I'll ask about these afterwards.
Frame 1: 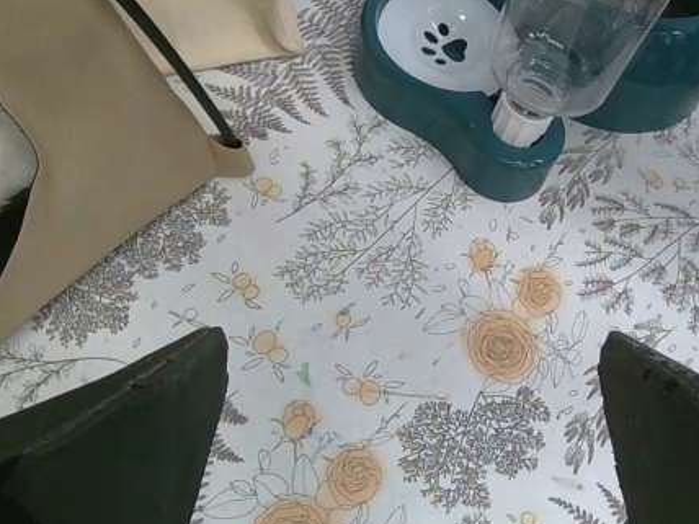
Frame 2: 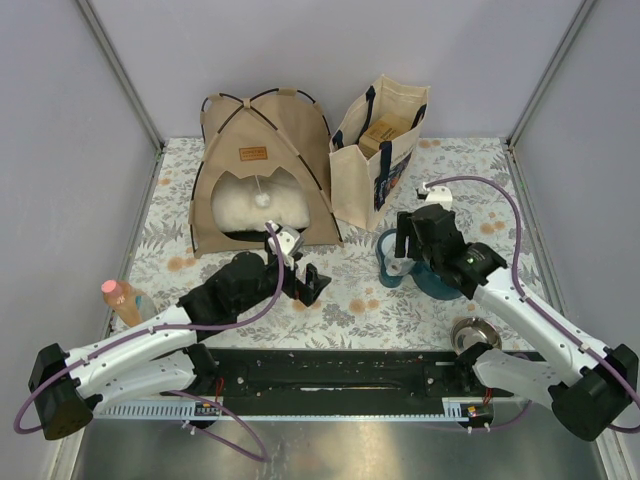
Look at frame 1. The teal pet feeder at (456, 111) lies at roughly 363 mm from the camera.
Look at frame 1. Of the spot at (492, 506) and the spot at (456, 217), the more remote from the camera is the spot at (456, 217).
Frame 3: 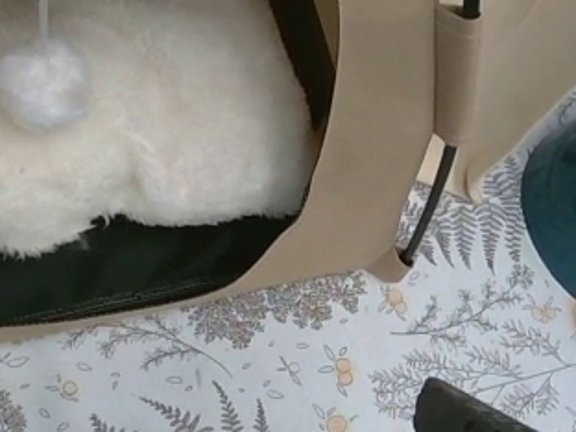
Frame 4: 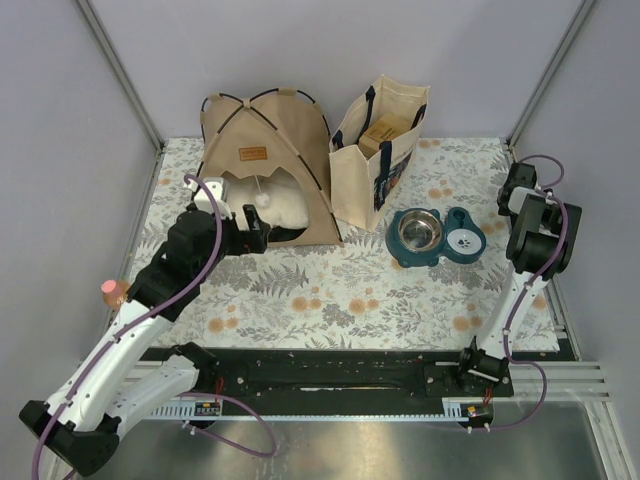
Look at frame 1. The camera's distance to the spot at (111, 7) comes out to 261 mm.
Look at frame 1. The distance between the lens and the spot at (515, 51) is 305 mm.
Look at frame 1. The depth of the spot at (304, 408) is 326 mm.
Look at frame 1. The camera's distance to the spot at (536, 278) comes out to 364 mm.
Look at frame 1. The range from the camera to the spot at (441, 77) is 382 mm.
